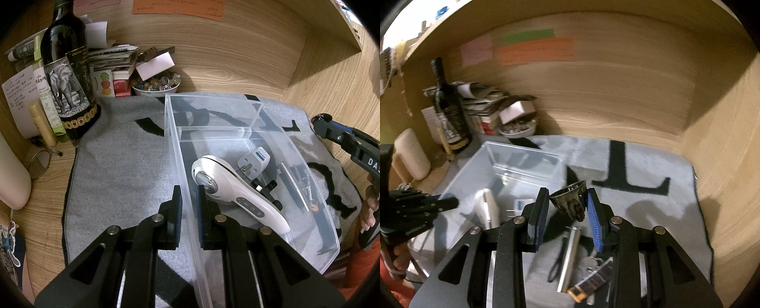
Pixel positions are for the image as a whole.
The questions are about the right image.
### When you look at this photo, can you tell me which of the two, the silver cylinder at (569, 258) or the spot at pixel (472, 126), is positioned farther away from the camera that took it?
The spot at pixel (472, 126), I'd say.

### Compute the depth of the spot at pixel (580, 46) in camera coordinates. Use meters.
Roughly 0.266 meters from the viewpoint.

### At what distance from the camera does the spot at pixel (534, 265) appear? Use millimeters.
About 160 millimeters.

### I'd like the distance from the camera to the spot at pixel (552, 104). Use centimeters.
The depth is 38.3 centimeters.

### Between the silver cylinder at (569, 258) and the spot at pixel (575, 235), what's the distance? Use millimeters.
My estimate is 37 millimeters.

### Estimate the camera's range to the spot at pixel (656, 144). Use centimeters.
It's 36.6 centimeters away.

